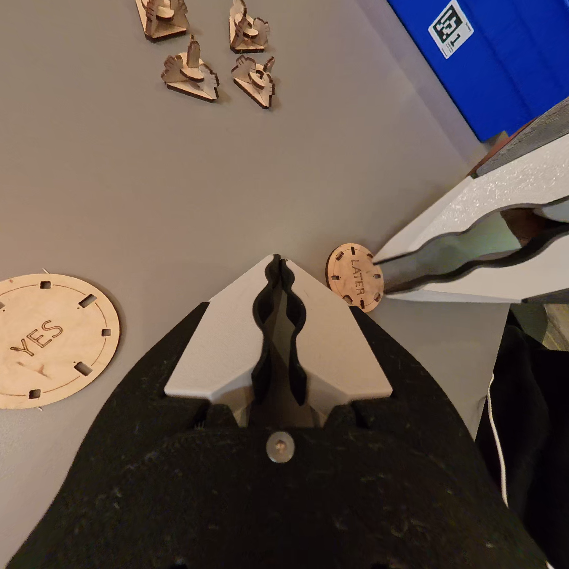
Input: I need to know: is point (182,145) nearer the camera than point (450,334) is?
Output: Yep.
Input: the depth at point (212,285), in inches? Round it.
Output: ~5 inches.
Input: Give the 3D distance separating point (212,285) and point (412,43). In inches, please. Round it.
Output: ~16 inches.
